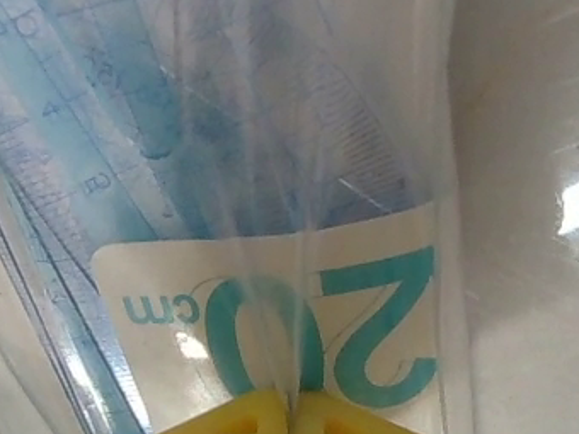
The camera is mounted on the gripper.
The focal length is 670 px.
The point at (537, 220) appears at a camera distance of 84 mm.
Straight-line distance, the point at (344, 341) to the point at (259, 390): 14 mm.
The distance from the point at (317, 94) to the point at (309, 80) is 2 mm.
In this image, the depth of the point at (317, 94) is roughly 76 mm.
Between the point at (126, 148) and the point at (382, 50), the distance is 33 mm.
